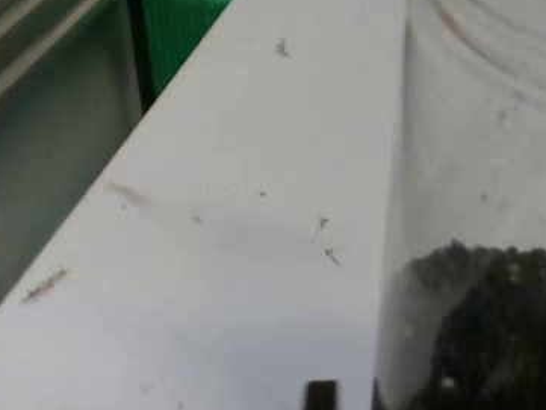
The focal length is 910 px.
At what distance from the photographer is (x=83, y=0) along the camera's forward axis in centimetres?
61.2

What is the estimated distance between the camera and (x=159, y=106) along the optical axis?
40.6 cm

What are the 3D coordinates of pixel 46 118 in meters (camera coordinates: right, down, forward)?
(-0.171, -0.065, 0.720)

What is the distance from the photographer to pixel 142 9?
28.55 inches

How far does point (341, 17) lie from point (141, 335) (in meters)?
0.237

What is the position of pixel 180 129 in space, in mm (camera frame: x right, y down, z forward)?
(-39, -32, 393)

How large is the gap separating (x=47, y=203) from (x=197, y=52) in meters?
0.339

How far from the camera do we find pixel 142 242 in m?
0.335

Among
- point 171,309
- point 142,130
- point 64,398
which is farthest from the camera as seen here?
point 142,130

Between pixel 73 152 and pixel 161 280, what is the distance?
0.476m

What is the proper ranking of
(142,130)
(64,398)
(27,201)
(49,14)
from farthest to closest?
(27,201) > (49,14) > (142,130) > (64,398)

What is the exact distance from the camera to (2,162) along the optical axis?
0.667 metres

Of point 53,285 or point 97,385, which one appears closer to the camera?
point 97,385

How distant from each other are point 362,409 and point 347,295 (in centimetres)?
5.0

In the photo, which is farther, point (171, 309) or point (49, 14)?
point (49, 14)

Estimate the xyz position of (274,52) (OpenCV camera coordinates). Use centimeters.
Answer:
(0.1, -7.3, 44.5)

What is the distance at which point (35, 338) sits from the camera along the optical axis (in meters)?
0.299

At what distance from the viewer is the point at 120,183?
1.191ft

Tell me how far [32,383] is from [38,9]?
325 mm

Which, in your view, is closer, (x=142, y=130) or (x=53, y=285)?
(x=53, y=285)

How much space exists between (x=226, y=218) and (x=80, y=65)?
45.4 cm

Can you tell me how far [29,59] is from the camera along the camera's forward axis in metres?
0.554

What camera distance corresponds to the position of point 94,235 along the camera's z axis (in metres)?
0.339
